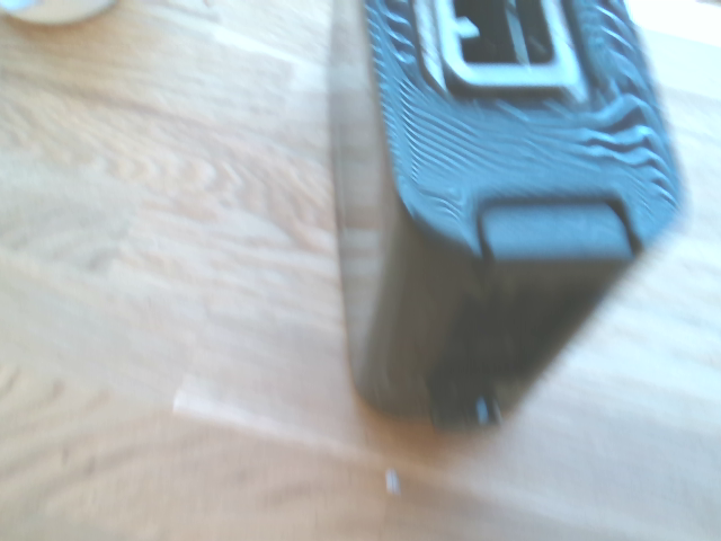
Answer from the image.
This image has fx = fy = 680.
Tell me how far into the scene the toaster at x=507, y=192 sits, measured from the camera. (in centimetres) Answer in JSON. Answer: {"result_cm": 17.5}
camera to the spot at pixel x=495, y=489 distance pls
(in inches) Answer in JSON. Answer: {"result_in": 11.5}
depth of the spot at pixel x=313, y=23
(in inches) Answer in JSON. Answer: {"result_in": 15.6}
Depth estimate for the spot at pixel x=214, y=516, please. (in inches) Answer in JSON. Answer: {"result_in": 11.0}
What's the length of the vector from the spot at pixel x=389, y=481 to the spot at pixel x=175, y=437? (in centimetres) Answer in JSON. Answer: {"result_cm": 9.2}
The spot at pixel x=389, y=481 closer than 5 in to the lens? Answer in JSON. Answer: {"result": false}
